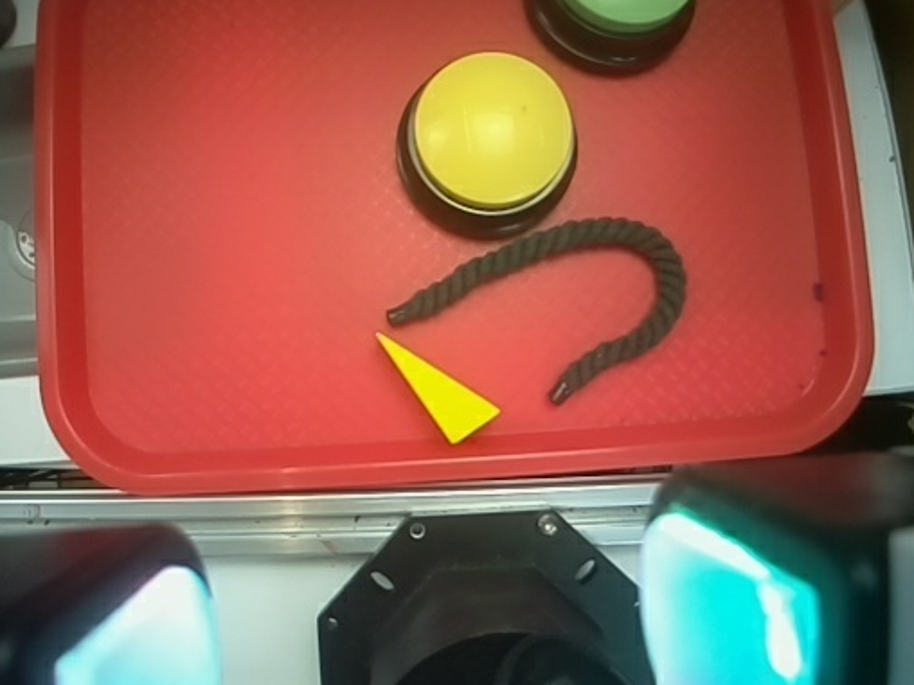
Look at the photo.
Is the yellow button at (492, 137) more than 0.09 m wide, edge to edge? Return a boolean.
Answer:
false
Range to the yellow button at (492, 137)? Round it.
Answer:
0.27 m
